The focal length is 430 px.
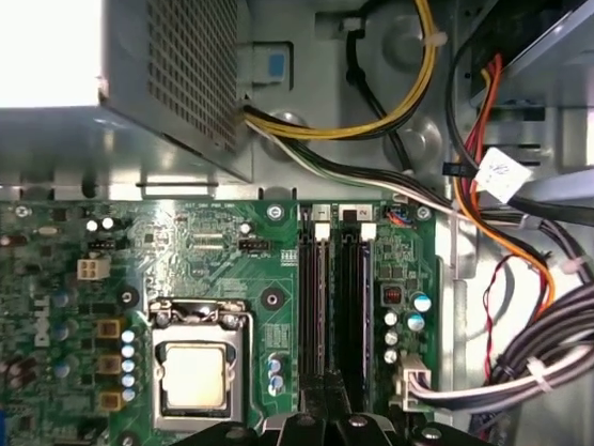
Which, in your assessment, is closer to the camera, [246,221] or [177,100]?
[177,100]

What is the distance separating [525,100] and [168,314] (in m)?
0.200

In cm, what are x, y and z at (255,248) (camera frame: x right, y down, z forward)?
(-2.0, 1.3, 20.9)

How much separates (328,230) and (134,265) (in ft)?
0.330

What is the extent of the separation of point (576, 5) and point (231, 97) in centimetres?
12.1

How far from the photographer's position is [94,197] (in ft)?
0.733

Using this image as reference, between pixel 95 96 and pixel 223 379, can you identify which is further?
pixel 223 379

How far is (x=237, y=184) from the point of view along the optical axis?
219mm

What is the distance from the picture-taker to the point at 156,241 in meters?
0.215

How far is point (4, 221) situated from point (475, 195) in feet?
0.761

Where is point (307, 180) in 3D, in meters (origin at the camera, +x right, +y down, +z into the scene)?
(0.005, -0.022, 0.219)

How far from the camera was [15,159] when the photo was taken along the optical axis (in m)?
0.139

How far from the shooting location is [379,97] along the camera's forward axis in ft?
0.716

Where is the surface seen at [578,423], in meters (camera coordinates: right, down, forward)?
(0.146, 0.104, 0.217)

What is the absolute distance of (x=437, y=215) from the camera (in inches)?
8.40

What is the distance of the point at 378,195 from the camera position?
0.211 m

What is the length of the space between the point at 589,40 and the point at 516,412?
128 mm

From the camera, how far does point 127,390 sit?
0.681 feet

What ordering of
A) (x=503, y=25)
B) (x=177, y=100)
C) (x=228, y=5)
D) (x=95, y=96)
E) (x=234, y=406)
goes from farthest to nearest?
(x=234, y=406) > (x=228, y=5) > (x=503, y=25) > (x=177, y=100) > (x=95, y=96)

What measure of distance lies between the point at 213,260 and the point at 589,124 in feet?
0.653

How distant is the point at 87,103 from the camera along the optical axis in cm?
7.2

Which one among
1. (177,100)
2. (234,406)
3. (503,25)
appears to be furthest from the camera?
(234,406)

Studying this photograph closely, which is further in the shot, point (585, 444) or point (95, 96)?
point (585, 444)
